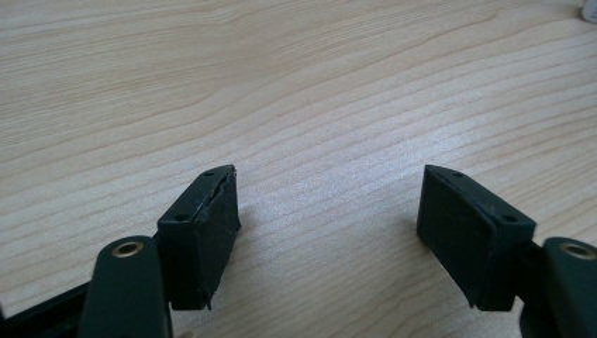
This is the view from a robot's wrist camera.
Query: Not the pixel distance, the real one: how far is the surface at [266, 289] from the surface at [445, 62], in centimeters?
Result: Just about 13.1 centimeters.
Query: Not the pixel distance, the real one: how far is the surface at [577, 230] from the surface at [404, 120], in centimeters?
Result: Just about 7.1 centimeters.
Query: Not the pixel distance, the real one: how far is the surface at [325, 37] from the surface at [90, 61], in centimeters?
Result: Just about 11.7 centimeters.
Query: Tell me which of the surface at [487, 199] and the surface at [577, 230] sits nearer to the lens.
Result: Closer: the surface at [487, 199]
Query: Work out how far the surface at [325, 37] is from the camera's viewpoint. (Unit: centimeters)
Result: I'd say 15.7 centimeters.
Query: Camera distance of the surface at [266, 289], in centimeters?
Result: About 9.6 centimeters from the camera.
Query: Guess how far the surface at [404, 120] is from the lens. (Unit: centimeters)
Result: I'd say 12.9 centimeters.
